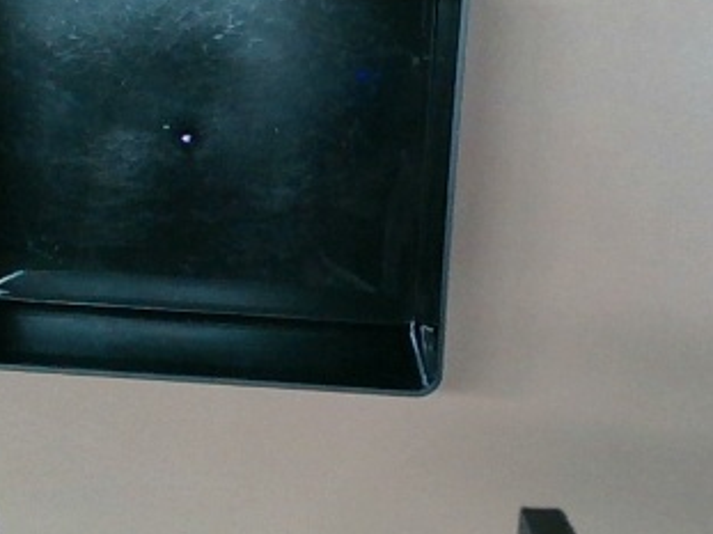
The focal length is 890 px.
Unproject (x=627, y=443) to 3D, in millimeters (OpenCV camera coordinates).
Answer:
(173, 112, 582)

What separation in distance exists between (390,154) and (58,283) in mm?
233

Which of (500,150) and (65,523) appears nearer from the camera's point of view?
(500,150)

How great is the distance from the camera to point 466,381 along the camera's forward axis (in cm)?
57.8

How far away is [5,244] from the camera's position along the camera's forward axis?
57.3 centimetres

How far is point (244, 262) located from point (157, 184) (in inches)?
2.93

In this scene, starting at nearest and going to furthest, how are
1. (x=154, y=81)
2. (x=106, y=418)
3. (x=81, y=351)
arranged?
1. (x=81, y=351)
2. (x=154, y=81)
3. (x=106, y=418)

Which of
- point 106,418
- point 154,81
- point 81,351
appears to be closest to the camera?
point 81,351

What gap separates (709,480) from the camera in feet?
1.919

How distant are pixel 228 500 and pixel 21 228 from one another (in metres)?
0.227

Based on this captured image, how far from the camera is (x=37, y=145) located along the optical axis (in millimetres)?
557

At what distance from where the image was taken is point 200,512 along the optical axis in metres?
0.606

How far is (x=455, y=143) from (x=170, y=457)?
29.3 cm

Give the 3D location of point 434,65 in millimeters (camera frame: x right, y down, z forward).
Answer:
(47, -122, 532)

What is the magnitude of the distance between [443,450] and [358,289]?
120 millimetres

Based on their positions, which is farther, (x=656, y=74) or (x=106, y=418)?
(x=106, y=418)

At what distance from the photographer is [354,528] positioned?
603 mm

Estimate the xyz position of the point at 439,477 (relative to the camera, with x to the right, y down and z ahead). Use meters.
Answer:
(0.053, 0.137, 0.593)

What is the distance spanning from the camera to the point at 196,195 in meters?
0.560

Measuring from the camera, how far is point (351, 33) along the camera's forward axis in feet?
1.746

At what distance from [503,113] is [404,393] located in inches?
7.15

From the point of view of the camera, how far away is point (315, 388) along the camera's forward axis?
48.9 centimetres
